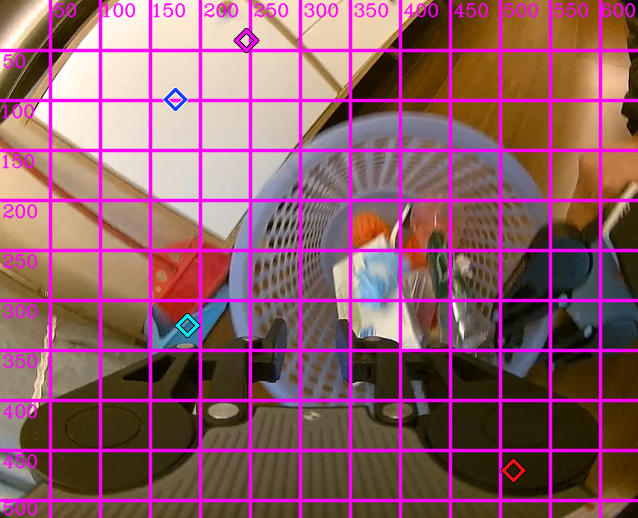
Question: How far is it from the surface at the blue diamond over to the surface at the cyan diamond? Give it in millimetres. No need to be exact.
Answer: roughly 493 mm

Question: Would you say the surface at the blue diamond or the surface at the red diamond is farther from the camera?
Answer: Farther: the surface at the blue diamond

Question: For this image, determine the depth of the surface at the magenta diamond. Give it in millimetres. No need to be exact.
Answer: It's about 418 mm away.

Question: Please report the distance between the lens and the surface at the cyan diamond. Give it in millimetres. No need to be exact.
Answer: It's roughly 659 mm from the lens.

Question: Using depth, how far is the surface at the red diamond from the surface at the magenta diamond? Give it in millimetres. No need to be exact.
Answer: 593 mm or so.

